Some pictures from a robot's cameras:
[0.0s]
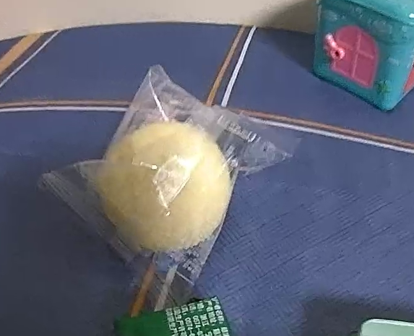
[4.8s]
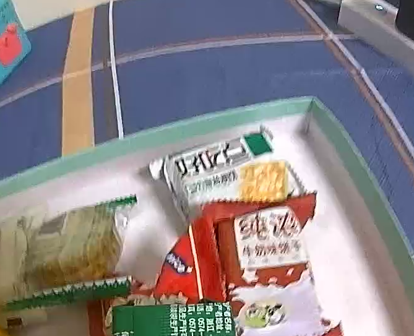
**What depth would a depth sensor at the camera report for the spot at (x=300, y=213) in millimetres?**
About 189 mm.

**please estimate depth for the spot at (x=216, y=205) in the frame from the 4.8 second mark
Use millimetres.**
About 184 mm.

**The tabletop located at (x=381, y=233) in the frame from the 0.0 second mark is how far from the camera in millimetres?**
About 177 mm.

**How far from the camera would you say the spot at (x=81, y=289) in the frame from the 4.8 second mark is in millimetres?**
About 163 mm.

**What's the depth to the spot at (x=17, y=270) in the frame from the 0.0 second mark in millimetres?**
About 170 mm.

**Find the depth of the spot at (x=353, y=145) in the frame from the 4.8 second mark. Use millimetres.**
About 213 mm.

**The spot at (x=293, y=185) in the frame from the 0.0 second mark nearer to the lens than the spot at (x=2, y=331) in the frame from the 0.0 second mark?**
No.

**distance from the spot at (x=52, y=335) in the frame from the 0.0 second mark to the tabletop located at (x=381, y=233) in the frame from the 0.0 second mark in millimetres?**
About 167 mm.

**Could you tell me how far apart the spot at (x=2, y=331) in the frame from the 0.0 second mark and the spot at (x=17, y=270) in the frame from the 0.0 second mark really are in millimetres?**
About 33 mm.

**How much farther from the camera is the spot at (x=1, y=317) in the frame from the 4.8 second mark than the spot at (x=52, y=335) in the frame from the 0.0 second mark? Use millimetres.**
32 mm.

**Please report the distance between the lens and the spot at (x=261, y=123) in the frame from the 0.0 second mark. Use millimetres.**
About 237 mm.

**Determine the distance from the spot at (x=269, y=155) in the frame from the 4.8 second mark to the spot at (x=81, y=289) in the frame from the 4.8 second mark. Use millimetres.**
About 122 mm.

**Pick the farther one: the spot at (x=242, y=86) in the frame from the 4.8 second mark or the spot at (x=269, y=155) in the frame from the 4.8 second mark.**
The spot at (x=242, y=86) in the frame from the 4.8 second mark.

